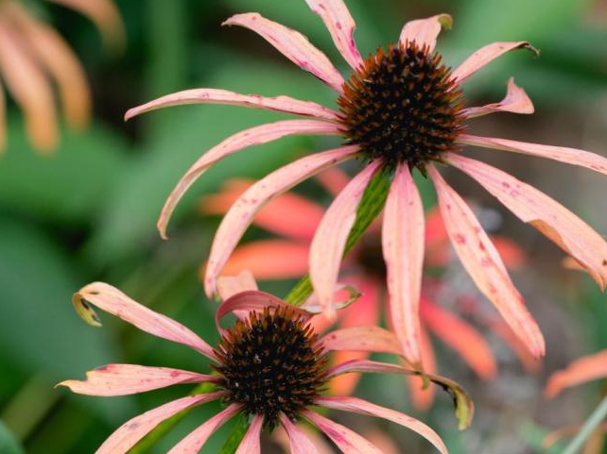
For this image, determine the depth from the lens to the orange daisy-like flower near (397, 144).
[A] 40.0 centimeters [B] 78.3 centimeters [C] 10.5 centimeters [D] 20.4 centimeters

A

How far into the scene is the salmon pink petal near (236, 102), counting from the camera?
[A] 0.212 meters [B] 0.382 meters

B

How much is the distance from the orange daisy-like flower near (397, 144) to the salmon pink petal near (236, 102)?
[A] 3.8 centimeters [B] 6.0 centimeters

A

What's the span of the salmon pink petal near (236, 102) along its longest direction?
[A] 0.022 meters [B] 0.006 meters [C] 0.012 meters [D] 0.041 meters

D

